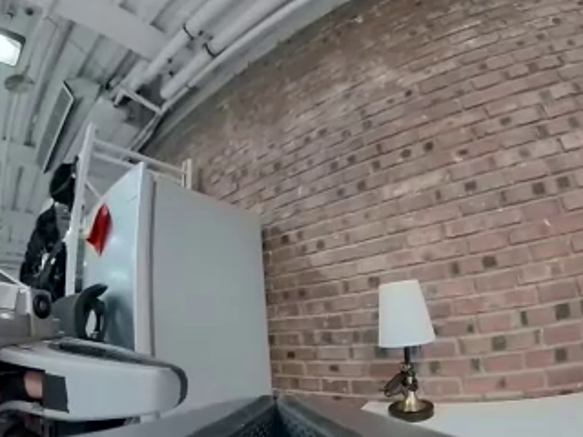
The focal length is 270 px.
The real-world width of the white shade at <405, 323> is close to 132 mm.
